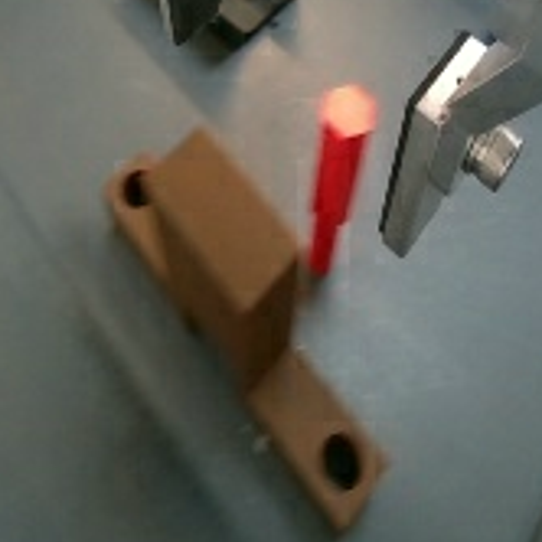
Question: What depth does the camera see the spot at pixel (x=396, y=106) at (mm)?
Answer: Around 343 millimeters.

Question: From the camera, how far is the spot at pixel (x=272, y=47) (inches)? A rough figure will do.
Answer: Roughly 14 inches from the viewpoint.

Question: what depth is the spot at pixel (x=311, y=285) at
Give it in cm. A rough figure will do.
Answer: That's 29 centimeters.

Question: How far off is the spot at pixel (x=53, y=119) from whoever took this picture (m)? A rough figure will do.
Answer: The depth is 0.33 meters.

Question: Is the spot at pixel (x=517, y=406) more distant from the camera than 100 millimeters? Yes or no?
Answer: yes

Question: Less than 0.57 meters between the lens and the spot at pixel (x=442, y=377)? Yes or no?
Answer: yes

